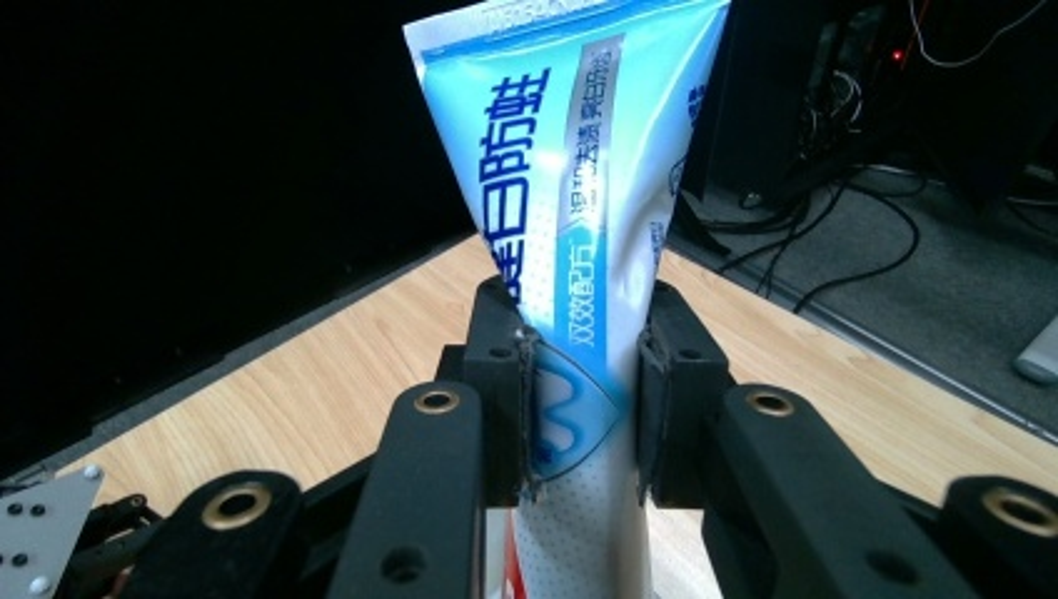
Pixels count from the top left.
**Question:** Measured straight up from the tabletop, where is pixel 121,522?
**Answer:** It's 6.0 centimeters up.

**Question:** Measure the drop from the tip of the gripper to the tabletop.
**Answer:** The drop is 22.8 centimeters.

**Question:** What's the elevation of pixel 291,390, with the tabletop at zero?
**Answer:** Its height is 0.0 centimeters.

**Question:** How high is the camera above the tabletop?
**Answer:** The camera is at 31.1 centimeters.

